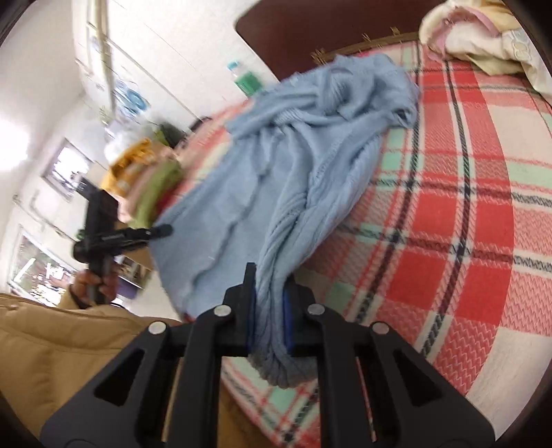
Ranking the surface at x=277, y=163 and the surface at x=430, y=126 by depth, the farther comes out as the surface at x=277, y=163.
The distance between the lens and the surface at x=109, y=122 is 58.6 inches.
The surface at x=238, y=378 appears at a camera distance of 5.3 inches.
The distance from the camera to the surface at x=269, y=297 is 3.9 inches.
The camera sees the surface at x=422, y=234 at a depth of 4.3 inches.
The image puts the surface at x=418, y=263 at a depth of 4.0 inches.
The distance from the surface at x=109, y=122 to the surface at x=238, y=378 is 91.1 inches.
